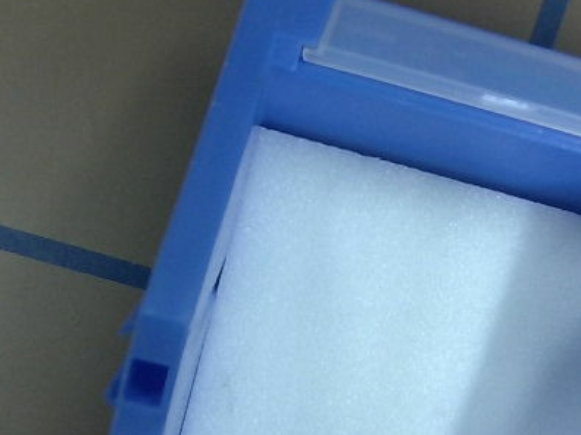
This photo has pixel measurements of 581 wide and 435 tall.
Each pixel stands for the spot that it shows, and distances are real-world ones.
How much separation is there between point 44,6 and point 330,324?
6.70 inches

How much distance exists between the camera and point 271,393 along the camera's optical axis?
28.6 centimetres

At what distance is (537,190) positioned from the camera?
0.889ft

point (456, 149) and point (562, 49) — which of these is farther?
point (562, 49)

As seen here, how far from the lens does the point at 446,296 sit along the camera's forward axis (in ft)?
0.934

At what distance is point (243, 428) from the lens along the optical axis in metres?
0.288

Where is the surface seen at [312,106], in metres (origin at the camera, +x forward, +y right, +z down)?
(0.242, 0.008, -0.039)

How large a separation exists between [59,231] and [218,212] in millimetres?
124

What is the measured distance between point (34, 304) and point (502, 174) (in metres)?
0.200

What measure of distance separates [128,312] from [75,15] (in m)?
0.122

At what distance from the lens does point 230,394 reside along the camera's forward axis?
286 millimetres

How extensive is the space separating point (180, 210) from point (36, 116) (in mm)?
124

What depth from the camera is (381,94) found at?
22.2 cm

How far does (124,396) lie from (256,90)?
0.094m

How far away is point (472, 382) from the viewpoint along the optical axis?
29.0 centimetres

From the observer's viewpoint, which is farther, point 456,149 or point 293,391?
point 293,391

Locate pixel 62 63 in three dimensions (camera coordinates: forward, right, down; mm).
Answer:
(277, -91, -61)

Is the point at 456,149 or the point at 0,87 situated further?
the point at 0,87

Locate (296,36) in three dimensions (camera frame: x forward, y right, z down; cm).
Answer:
(21.1, 0.2, -5.5)

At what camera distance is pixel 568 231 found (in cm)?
28.4

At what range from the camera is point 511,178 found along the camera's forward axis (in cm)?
26.6
